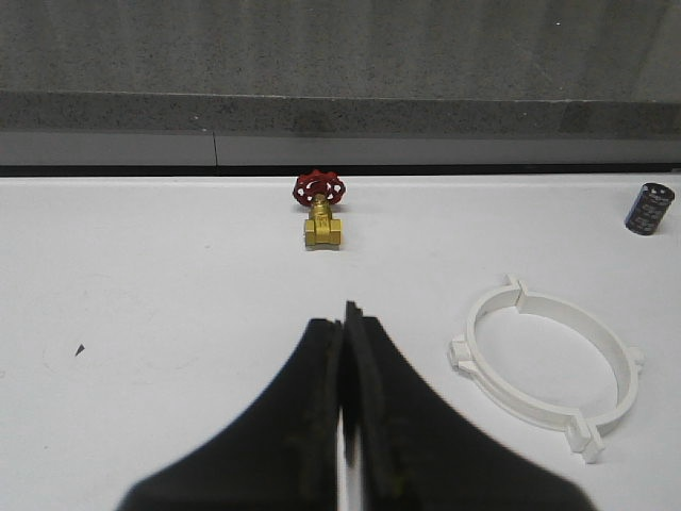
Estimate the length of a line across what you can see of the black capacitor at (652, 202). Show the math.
Physical span ≈ 5.3 cm
Opposite edges: (637, 233), (661, 185)
Apparent span = √((661 - 637)² + (233 - 185)²) = 54 px
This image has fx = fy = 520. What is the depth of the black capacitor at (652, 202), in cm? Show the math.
Distance = focal length × physical span / apparent span = 520 × 5.3 / 54 = 51.0 cm
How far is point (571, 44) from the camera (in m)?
0.677
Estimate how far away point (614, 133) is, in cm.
57.1
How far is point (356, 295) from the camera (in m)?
0.449
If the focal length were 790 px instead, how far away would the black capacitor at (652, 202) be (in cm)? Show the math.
Distance = focal length × physical span / apparent span = 790 × 5.3 / 54 = 77.5 cm
